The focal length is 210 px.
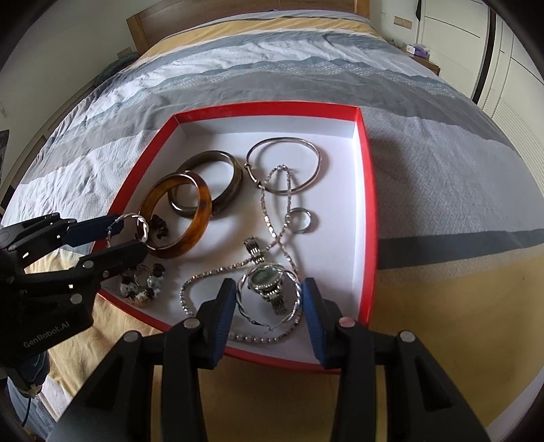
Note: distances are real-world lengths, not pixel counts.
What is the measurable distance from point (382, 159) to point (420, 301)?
0.131 m

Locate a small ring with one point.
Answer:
[301,219]

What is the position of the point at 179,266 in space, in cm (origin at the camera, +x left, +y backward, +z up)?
(7.0, -15.0, -2.9)

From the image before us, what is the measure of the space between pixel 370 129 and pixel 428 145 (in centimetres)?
7.6

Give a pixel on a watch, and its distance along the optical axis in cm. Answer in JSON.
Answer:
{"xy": [267, 279], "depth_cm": 12.5}

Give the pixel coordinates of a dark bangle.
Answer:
(218, 180)

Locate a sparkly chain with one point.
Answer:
[211, 274]

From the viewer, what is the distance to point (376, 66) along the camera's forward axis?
1.084 ft

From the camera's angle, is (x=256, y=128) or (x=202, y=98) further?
(x=202, y=98)

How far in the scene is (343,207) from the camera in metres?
0.155

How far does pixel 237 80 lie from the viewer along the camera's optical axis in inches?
12.05

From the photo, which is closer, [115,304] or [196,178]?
[115,304]

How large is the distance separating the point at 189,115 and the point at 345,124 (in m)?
0.168

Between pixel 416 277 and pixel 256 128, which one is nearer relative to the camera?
pixel 416 277

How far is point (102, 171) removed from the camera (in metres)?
0.227

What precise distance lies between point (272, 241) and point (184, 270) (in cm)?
7.1

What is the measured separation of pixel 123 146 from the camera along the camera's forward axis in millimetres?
248

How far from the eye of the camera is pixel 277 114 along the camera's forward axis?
7.29 inches

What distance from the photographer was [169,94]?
1.050ft

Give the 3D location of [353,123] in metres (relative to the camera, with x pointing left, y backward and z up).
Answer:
(-0.081, -0.171, 0.102)

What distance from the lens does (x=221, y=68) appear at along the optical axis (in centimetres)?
37.2

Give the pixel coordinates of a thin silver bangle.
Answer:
(282,142)

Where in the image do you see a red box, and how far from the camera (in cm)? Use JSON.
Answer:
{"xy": [369, 190], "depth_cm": 12.2}
